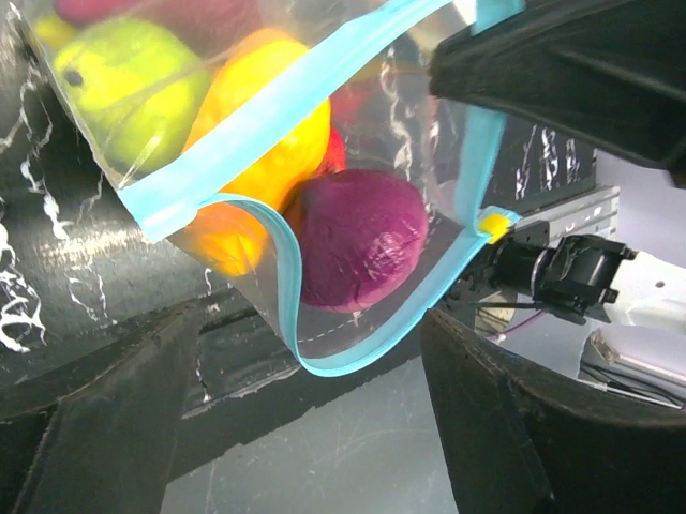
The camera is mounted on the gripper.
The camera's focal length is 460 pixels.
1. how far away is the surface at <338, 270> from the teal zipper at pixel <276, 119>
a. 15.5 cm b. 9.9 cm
b. 9.9 cm
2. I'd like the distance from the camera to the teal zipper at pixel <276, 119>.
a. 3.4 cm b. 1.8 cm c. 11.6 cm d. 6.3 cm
c. 11.6 cm
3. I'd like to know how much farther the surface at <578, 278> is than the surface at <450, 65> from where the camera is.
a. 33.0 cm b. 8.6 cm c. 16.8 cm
a. 33.0 cm
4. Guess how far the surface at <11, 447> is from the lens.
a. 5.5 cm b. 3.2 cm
a. 5.5 cm
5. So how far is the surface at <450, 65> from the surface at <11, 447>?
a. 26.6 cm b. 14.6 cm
b. 14.6 cm
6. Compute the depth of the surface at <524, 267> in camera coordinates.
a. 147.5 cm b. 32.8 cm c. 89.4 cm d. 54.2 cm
d. 54.2 cm
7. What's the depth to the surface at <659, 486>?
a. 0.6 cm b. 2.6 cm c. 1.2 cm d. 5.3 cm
d. 5.3 cm
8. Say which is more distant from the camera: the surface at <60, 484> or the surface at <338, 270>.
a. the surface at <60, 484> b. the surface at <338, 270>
b. the surface at <338, 270>
